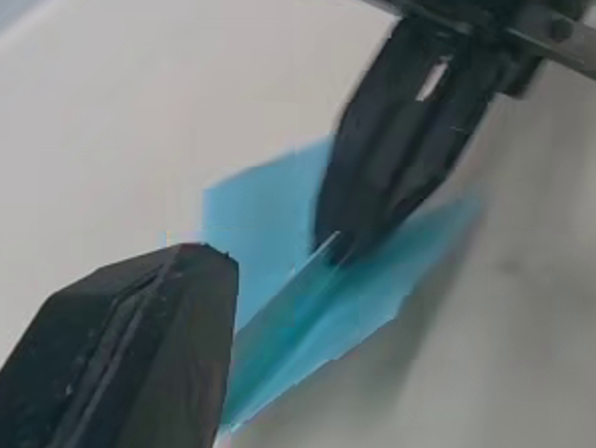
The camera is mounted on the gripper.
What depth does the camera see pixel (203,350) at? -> around 8.9 cm
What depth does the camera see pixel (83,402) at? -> around 6.5 cm
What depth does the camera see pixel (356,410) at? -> around 23.9 cm
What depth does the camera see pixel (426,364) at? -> around 24.2 cm
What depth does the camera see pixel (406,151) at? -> around 21.0 cm
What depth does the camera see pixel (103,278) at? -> around 8.2 cm
